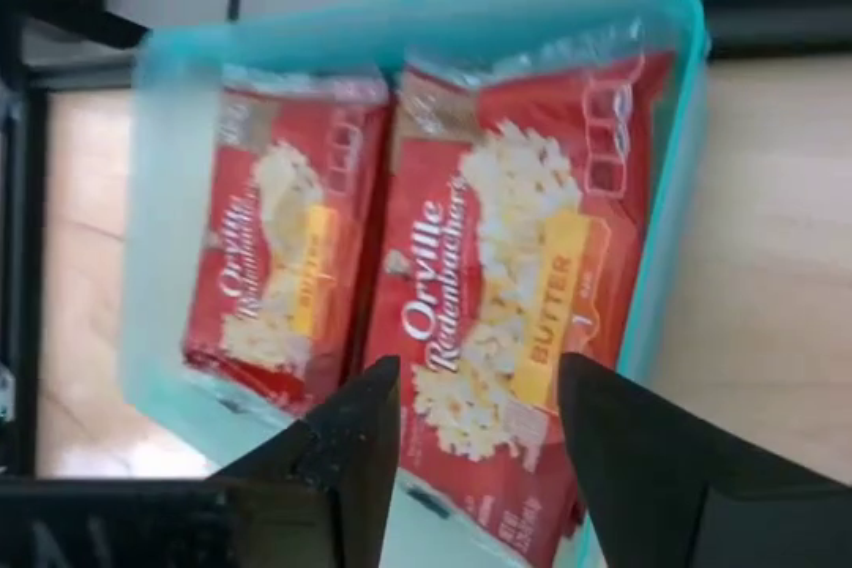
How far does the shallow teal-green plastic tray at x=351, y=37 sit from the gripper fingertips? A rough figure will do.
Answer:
14 cm
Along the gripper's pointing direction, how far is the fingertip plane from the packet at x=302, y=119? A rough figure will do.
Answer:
15 cm
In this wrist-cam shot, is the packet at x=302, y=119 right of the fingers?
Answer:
no
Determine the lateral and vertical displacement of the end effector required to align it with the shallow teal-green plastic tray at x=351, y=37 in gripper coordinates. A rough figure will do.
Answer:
left by 4 cm, up by 8 cm
